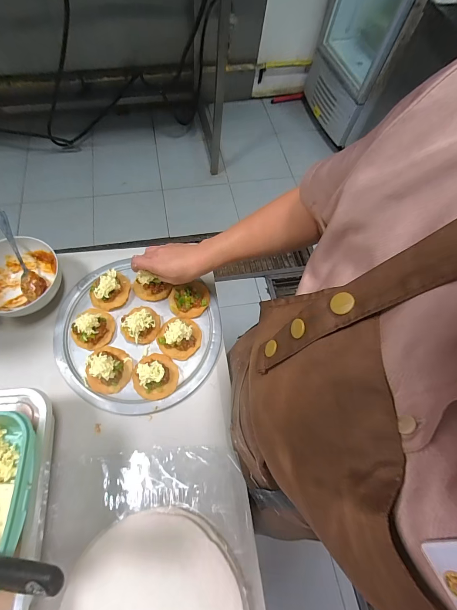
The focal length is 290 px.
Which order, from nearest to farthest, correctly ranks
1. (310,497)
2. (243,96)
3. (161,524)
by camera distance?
(310,497) → (161,524) → (243,96)

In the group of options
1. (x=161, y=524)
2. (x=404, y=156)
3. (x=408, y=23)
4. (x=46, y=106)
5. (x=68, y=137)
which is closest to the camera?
(x=404, y=156)

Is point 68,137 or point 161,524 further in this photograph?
point 68,137

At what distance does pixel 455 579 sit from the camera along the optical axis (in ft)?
0.491

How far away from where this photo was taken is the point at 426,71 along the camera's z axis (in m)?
1.479

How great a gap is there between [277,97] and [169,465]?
9.125 ft

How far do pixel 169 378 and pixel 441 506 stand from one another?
1.317 feet

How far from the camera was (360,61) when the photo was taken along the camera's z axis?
6.624ft

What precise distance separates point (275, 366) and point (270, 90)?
110.17 inches

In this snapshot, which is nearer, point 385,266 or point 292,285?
point 385,266

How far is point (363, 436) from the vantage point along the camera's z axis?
0.612 feet

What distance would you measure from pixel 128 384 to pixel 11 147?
2410mm

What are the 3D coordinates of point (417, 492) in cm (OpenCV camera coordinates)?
(10.2, 10.3, 16.9)

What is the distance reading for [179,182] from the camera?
6.063ft

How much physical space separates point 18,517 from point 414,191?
46.6cm

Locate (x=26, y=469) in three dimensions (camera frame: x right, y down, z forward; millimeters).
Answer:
(-241, 195, 316)

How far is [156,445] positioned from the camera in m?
0.470

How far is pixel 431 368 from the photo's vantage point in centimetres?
17.2

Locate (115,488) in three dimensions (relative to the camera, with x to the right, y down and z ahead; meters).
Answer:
(-0.181, 0.289, 0.433)

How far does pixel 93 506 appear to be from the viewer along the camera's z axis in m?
0.419

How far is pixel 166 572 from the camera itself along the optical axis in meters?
0.382

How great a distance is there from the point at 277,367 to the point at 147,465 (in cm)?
34.0

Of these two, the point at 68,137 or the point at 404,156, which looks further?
the point at 68,137
